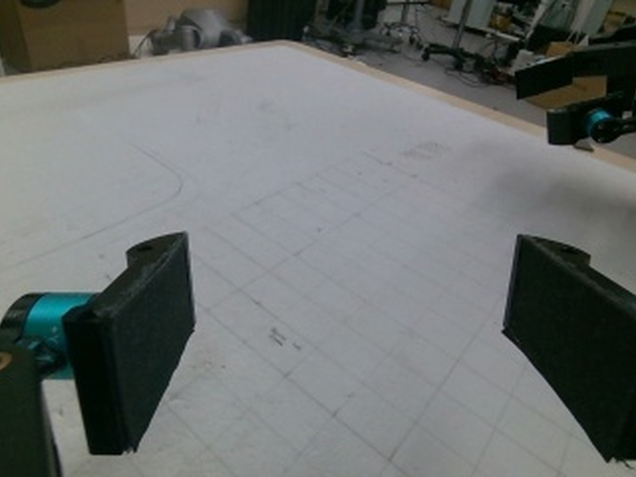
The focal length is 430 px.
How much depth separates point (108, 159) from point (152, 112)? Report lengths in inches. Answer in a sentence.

The depth gap between point (108, 159) and the farther point (152, 112) is 2.8 inches.

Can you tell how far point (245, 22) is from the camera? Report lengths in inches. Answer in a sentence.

Along the camera's viewing axis, point (245, 22) is 115.6 inches out.

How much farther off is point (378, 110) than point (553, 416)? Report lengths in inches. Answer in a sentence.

Point (378, 110) is more remote from the camera than point (553, 416) by 10.2 inches.

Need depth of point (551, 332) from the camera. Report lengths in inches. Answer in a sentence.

From the viewpoint of this photo, point (551, 332) is 3.4 inches away.

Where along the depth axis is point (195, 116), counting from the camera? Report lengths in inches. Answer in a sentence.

The range from the camera to point (195, 116) is 13.9 inches.

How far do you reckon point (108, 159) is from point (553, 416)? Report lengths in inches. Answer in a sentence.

The Euclidean distance from point (108, 159) to point (553, 416) measures 11.1 inches.

